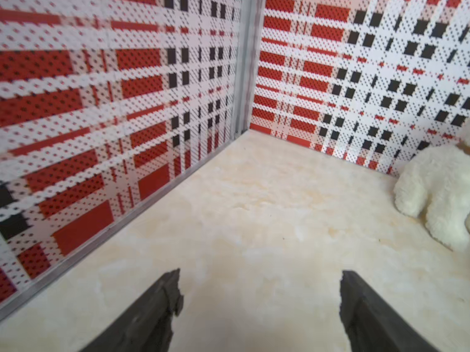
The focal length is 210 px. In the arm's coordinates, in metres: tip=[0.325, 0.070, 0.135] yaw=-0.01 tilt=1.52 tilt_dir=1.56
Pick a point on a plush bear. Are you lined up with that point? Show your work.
Plush bear: pixel (468, 180)
Spot straight below the gripper: below the picture
Gap right in the picture ≈ 0.304 m
Gap up in the picture ≈ 0.189 m
Picture right, in the arm's axes = (cos(yaw), sin(yaw)) = (cos(-0.01), sin(-0.01)) = (1.000, -0.010)
Picture up, in the arm's axes = (-sin(yaw), cos(yaw)) = (0.010, 1.000)
Move = gap right × picture right + gap up × picture up = 0.304 × (1.000, -0.010) + 0.189 × (0.010, 1.000) = (0.306, 0.186) m
New position = tip + move = (0.325, 0.070) + (0.306, 0.186) = (0.631, 0.256) m
Length of the move = √(0.306² + 0.186²) = 0.358 m
Lined up (within 0.02 m)? 0.358 ≥ 0.02, so no
